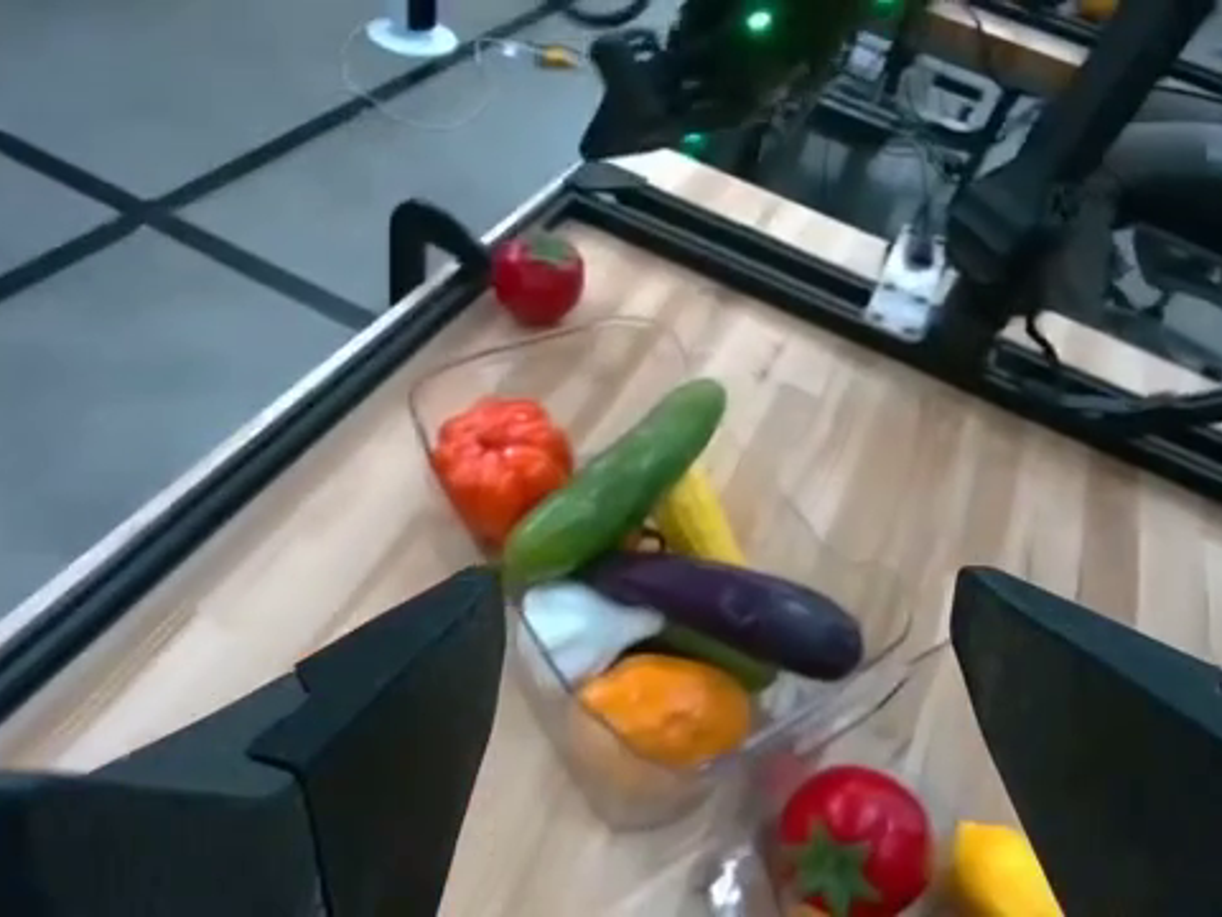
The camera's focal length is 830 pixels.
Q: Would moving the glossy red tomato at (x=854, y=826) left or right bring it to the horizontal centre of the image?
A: left
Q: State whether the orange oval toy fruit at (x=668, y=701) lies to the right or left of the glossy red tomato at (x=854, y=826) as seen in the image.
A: left
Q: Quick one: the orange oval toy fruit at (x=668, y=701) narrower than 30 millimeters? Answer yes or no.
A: no
